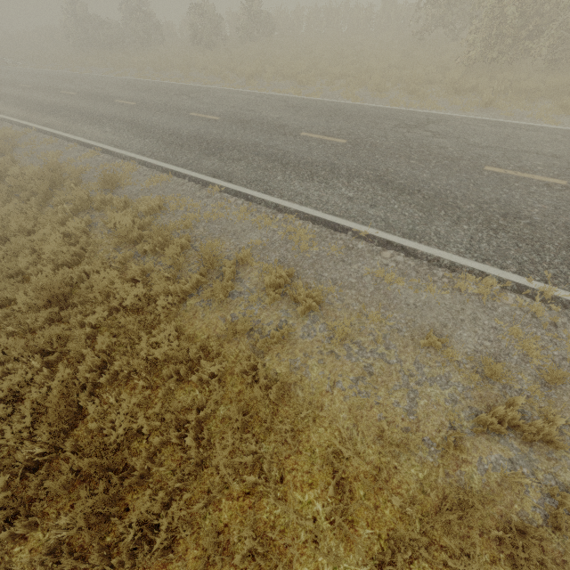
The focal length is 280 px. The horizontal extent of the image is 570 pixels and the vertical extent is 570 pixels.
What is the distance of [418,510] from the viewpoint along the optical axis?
143 inches

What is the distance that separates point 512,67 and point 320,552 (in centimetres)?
1729

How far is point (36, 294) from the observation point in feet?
20.5

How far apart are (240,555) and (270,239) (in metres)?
5.68

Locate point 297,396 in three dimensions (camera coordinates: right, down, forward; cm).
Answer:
(20, 183, 466)

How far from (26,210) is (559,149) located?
1541 centimetres

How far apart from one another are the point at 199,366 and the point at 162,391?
712 mm

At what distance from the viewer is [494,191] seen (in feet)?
22.8

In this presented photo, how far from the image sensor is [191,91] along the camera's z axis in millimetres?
15094

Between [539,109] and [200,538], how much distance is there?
49.9 feet

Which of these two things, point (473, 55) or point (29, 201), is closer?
point (29, 201)

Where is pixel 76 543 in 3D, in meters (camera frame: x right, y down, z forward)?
(-2.69, 3.33, 3.67)

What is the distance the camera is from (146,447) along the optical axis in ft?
14.5

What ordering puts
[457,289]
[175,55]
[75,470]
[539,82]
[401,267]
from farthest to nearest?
1. [175,55]
2. [539,82]
3. [401,267]
4. [457,289]
5. [75,470]

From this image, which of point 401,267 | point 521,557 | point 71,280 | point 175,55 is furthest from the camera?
point 175,55

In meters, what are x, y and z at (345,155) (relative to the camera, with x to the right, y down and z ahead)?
(1.86, -4.01, 8.82)

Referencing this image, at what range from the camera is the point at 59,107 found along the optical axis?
15.5 m

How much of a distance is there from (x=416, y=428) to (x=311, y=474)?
1630 millimetres

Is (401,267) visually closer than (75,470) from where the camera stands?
No

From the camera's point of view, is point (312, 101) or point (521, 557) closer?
point (521, 557)

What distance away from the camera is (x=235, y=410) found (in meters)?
4.00

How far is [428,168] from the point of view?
7855 mm

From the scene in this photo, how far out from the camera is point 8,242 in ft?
25.6
